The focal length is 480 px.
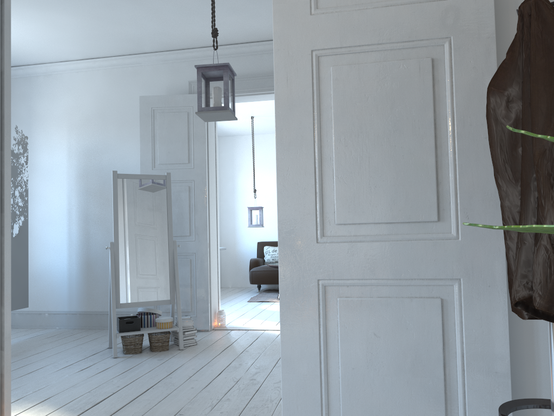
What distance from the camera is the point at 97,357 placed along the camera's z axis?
3.76m

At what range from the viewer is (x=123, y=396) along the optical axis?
2.80 metres

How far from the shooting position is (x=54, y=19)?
4.11 m

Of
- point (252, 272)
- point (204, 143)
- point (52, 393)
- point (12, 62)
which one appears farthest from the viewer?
point (252, 272)

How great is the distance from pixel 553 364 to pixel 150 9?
391cm

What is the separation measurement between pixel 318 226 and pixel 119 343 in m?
3.33

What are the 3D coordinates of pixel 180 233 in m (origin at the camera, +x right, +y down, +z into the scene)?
(-0.95, 0.16, 4.72)

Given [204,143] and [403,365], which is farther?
[204,143]

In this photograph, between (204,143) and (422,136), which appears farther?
(204,143)

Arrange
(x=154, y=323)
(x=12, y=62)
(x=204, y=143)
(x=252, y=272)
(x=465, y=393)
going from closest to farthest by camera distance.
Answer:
(x=465, y=393) → (x=154, y=323) → (x=204, y=143) → (x=12, y=62) → (x=252, y=272)

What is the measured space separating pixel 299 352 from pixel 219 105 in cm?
201

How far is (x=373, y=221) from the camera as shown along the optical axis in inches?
57.2

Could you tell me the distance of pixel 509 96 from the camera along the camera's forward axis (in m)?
1.10

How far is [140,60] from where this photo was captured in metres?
4.94

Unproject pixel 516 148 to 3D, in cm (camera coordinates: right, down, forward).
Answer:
(55, -16, 110)

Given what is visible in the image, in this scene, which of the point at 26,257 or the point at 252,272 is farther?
the point at 252,272

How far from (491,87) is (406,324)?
702mm

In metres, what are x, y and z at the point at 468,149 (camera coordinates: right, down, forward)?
(0.56, -0.20, 1.41)

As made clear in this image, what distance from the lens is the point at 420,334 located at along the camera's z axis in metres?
1.42

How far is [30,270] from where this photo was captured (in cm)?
517

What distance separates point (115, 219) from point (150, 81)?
1758 millimetres

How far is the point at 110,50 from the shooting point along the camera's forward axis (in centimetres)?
480

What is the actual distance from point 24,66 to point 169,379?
3.92 metres
